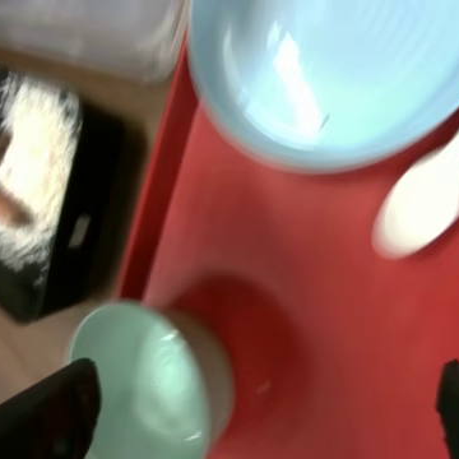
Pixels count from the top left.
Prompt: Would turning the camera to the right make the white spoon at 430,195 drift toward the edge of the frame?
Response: no

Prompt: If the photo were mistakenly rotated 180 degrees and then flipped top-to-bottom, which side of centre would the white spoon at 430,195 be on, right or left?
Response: left

